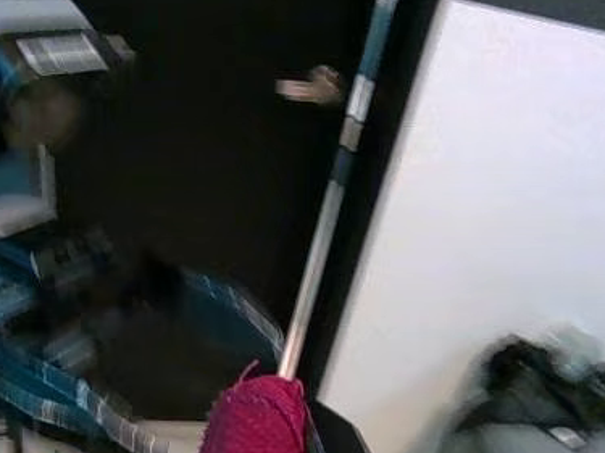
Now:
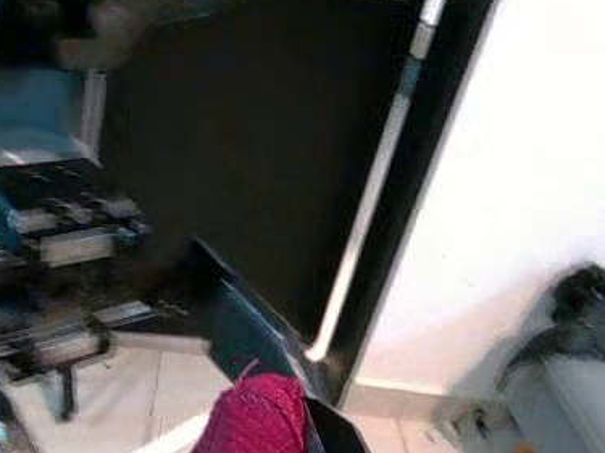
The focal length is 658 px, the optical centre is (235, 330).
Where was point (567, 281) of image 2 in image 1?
[497, 355]
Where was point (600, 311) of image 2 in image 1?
[528, 382]
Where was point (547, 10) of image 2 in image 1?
[456, 115]
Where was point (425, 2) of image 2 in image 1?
[350, 101]
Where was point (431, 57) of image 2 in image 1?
[360, 150]
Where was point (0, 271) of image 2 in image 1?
moved
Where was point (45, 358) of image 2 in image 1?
moved
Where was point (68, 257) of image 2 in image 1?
moved
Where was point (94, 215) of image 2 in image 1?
moved
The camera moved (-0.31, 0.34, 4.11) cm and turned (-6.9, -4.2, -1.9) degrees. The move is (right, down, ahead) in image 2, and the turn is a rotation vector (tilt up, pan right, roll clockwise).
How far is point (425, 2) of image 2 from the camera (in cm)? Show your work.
Match in image 1: (350, 101)
Lens distortion: small
Corrected for the turn = (350, 101) rotated by (6.9, 4.2, 1.9) degrees = (417, 8)
Disparity in x = 417 − 425 = -8 px, too small to triangulate
Estimated depth ≈ 103.4 cm
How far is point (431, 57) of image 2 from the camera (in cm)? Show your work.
Match in image 1: (360, 150)
Lens distortion: small
Corrected for the turn = (360, 150) rotated by (6.9, 4.2, 1.9) degrees = (425, 63)
Disparity in x = 425 − 431 = -6 px, too small to triangulate
Estimated depth ≈ 103.2 cm
